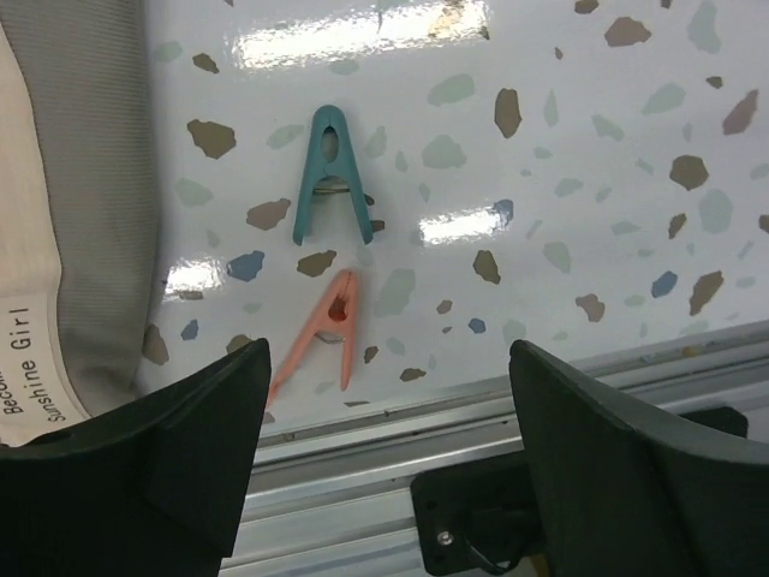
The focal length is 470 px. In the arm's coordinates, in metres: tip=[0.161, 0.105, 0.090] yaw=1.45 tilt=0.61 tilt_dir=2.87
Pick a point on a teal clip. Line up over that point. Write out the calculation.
Teal clip: at (343, 167)
Spot straight below the gripper: (373, 286)
Offset right in the image ≈ -0.013 m
Offset up in the image ≈ 0.056 m
Image right, in the arm's axes = (cos(yaw), sin(yaw)) = (cos(1.45), sin(1.45)) = (0.121, 0.993)
Image up, in the arm's axes = (-sin(yaw), cos(yaw)) = (-0.993, 0.121)
Move = offset right × image right + offset up × image up = -0.013 × (0.121, 0.993) + 0.056 × (-0.993, 0.121) = (-0.057, -0.006) m
Goal = tip + move = (0.161, 0.105) + (-0.057, -0.006) = (0.104, 0.099) m
Length of the move = √((-0.057)² + (-0.006)²) = 0.057 m
Lined up before the move (within 0.02 m)? 0.057 ≥ 0.02, so no
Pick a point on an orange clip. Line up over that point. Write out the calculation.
Orange clip: at (334, 315)
Spot straight below the gripper: (373, 286)
Offset right in the image ≈ -0.019 m
Offset up in the image ≈ -0.010 m
Image right, in the arm's axes = (cos(yaw), sin(yaw)) = (cos(1.45), sin(1.45)) = (0.121, 0.993)
Image up, in the arm's axes = (-sin(yaw), cos(yaw)) = (-0.993, 0.121)
Move = offset right × image right + offset up × image up = -0.019 × (0.121, 0.993) + (-0.010) × (-0.993, 0.121) = (0.008, -0.020) m
Goal = tip + move = (0.161, 0.105) + (0.008, -0.020) = (0.169, 0.085) m
Length of the move = √(0.008² + (-0.020)²) = 0.022 m
Lined up before the move (within 0.02 m)? 0.022 ≥ 0.02, so no
